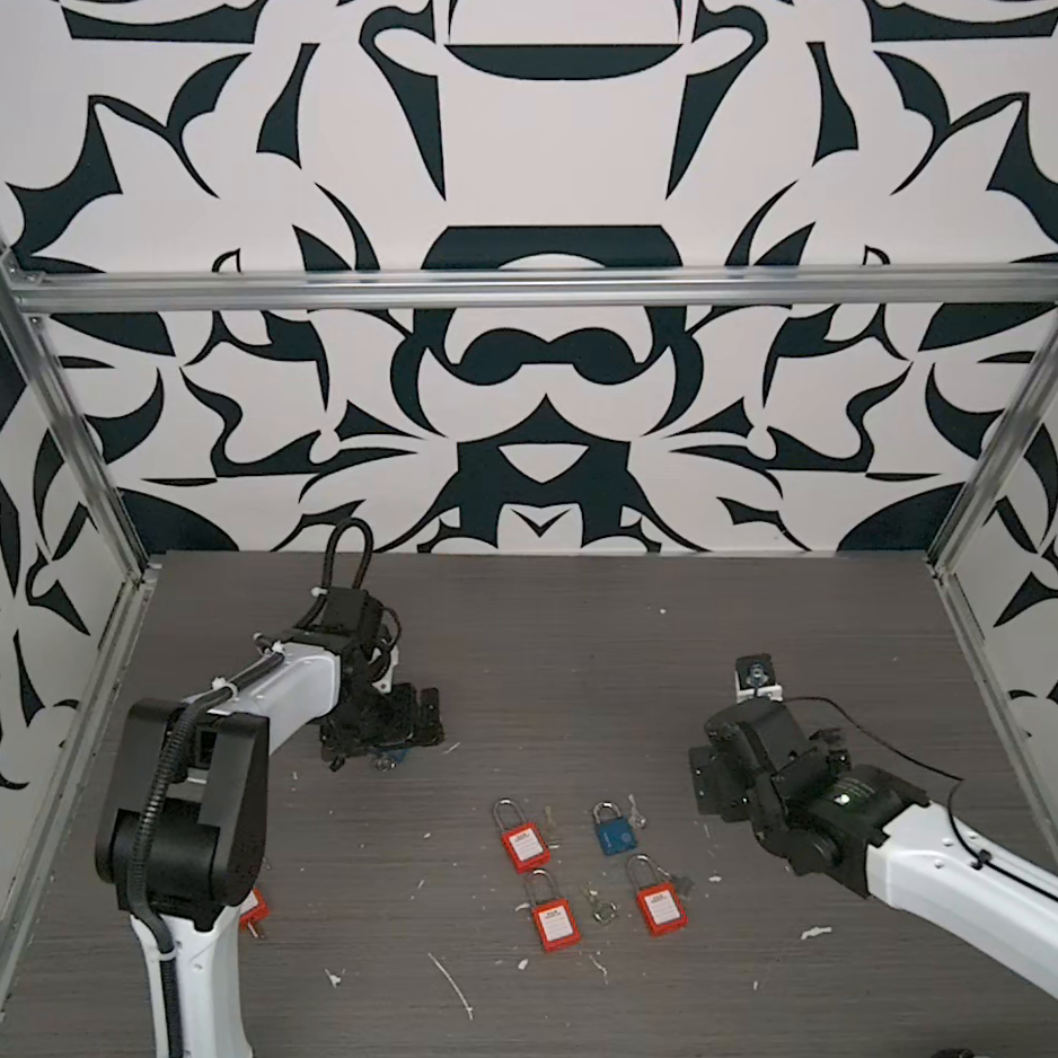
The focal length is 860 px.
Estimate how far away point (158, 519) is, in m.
1.234
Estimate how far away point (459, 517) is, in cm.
123.8
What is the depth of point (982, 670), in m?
1.183
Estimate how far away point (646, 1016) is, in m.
0.845
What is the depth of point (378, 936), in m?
0.893
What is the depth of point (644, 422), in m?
1.131
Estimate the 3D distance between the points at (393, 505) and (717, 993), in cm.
75.7
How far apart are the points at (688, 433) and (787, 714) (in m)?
0.585
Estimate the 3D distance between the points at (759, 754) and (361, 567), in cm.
49.6
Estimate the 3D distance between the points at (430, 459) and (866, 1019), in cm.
83.2
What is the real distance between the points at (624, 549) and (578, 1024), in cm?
68.8
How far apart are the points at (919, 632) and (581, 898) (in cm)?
66.9
